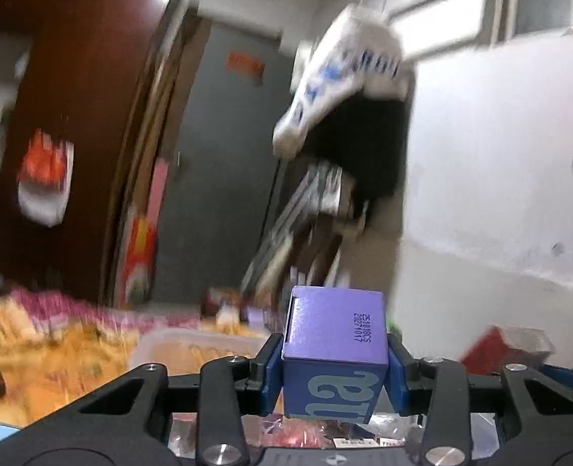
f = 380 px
What is the Euclidean distance between the surface at (69, 39) and the surface at (286, 252)?
Answer: 1.83 m.
how far between the surface at (365, 153) and the surface at (107, 52)
Answer: 1.69 m.
How much further from the camera does the surface at (51, 238) appear to be than the surface at (303, 128)?
Answer: 0.83 m.
depth from camera for the surface at (107, 52)
Answer: 1.87 m.
Would the surface at (286, 252) be more than 0.8 m from the camera in this shot?
Answer: Yep.
How far from the surface at (546, 27) is the surface at (303, 128)?
Answer: 0.85 m.
Which would the camera see as farther away: the surface at (546, 27) or the surface at (69, 39)?
Answer: The surface at (69, 39).
Depth of the surface at (365, 153) from the viewer?
Answer: 1.25 m.
